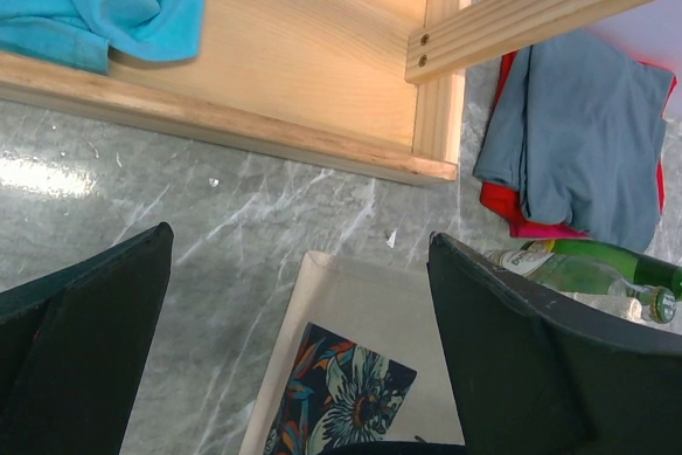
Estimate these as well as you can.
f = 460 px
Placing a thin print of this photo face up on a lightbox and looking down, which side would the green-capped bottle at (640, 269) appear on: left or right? right
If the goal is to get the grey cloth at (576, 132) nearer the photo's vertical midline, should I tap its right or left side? right
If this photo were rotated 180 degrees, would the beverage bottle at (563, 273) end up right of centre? no
